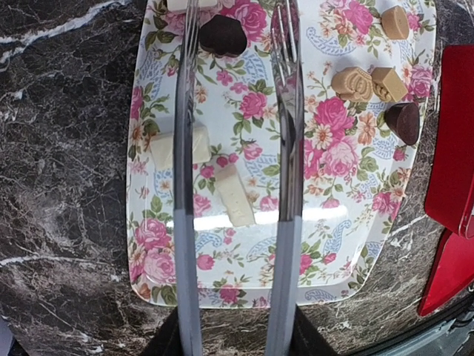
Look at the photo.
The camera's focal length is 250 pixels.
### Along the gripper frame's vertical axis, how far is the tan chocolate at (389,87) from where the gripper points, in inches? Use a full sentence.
The up/down move of the end effector in its own frame that lines it up with the tan chocolate at (389,87) is 3.4 in up.

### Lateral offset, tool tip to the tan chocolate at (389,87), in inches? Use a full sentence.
I need to move sideways to line up with the tan chocolate at (389,87), and the move is 4.2 in right.

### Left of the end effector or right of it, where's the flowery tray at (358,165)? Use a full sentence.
To center on the flowery tray at (358,165), the arm must translate right.

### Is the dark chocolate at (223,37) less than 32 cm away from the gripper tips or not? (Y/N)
Y

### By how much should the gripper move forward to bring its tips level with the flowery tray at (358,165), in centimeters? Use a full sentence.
Along the tool axis, the flowery tray at (358,165) sits beyond the tool tip by 10.7 cm.

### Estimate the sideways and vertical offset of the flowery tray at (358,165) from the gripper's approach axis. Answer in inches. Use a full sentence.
The alignment correction needed for the flowery tray at (358,165) in the gripper's frame is 3.7 in right and 0.9 in up.

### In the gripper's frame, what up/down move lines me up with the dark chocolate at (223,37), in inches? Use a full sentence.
The TCP, moving up or down in the end effector's frame to center on the dark chocolate at (223,37), needs to go 4.2 in up.

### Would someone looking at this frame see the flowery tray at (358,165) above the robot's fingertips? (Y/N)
Y.

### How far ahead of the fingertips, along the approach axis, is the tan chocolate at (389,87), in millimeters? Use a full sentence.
The gripper's remaining advance to be level with the tan chocolate at (389,87) is 95 mm.

